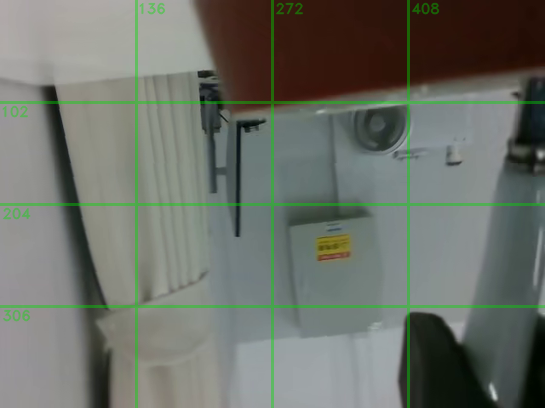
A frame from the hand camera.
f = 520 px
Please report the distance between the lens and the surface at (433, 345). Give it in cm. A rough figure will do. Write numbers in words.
Ten centimetres
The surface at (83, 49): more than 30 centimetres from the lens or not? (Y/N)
Y
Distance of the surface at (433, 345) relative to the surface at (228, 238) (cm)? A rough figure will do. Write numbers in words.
Three hundred thirty centimetres
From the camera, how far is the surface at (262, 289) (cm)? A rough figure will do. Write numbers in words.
Three hundred forty-four centimetres
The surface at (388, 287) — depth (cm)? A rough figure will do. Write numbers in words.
Three hundred forty-two centimetres
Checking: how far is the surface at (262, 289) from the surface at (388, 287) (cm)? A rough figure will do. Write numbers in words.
Eighty-three centimetres
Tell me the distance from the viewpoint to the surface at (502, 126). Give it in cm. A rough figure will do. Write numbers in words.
Three hundred twenty-four centimetres
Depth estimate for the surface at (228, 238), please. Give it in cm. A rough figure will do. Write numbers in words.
Three hundred thirty-nine centimetres
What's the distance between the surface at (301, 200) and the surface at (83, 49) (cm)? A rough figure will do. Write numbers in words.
Two hundred ninety-one centimetres
